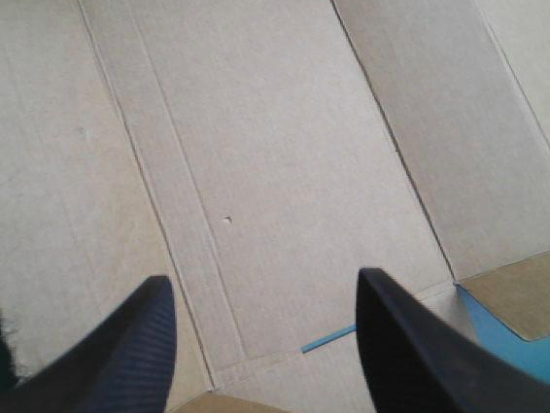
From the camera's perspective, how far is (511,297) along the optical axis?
0.303 meters

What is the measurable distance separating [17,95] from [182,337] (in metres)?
0.166

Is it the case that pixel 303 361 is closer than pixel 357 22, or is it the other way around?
pixel 303 361

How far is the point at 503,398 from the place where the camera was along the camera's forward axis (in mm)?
67

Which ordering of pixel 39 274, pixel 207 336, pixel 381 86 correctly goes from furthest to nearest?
1. pixel 381 86
2. pixel 207 336
3. pixel 39 274

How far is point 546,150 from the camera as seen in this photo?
1.262 ft

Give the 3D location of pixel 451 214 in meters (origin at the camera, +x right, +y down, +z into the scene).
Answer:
(0.126, 0.005, 0.351)

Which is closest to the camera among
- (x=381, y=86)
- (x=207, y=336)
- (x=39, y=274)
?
(x=39, y=274)

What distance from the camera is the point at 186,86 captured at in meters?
0.324

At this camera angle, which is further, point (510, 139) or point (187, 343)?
point (510, 139)

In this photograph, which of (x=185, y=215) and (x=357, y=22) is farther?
(x=357, y=22)

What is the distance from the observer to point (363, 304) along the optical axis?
4.44 inches

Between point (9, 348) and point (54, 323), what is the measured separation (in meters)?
0.022

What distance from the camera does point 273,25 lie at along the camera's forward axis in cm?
35.1

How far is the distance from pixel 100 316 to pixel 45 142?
101mm

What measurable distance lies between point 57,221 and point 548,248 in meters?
0.335

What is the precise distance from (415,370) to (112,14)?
0.318 m

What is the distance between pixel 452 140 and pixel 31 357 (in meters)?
0.307

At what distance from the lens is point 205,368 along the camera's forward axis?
288mm

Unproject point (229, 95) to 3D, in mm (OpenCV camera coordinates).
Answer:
(-31, -77, 330)

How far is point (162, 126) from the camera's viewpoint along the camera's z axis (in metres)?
0.313

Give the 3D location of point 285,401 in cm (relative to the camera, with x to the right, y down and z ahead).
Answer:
(0.6, 11.6, 29.6)

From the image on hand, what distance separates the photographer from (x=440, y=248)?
344 millimetres
